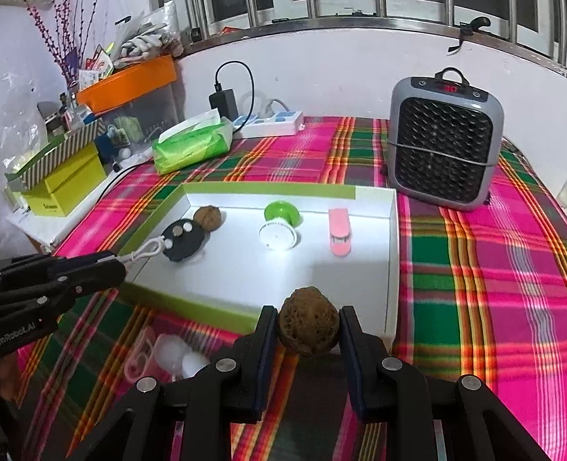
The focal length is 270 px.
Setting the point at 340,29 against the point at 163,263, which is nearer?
the point at 163,263

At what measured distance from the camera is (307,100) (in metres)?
0.540

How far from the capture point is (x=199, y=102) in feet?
2.082

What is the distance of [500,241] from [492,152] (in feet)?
0.293

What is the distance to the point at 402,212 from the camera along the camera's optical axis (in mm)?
253

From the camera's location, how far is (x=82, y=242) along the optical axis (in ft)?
1.039

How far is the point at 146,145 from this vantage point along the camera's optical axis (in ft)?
1.890

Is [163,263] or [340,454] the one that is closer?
[340,454]

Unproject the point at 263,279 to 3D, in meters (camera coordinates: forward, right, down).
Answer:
(0.217, -0.016, 0.040)

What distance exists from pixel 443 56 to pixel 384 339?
524mm

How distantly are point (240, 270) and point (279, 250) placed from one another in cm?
3.9

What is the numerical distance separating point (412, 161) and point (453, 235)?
0.084m

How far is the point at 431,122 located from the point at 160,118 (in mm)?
626

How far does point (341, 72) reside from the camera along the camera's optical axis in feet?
1.547

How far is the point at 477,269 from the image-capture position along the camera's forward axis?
0.184 metres

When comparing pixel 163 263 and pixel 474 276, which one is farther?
pixel 163 263

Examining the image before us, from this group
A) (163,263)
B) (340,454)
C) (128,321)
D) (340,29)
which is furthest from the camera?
(340,29)

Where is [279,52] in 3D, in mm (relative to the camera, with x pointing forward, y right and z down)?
(485, -16, -388)

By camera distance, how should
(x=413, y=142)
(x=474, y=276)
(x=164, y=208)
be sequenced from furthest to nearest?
(x=164, y=208)
(x=413, y=142)
(x=474, y=276)

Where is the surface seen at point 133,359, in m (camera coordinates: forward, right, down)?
(0.156, -0.113, 0.092)

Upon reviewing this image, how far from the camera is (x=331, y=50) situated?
44.7 cm

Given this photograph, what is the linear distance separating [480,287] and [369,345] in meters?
0.156

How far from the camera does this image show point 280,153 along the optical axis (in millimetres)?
397
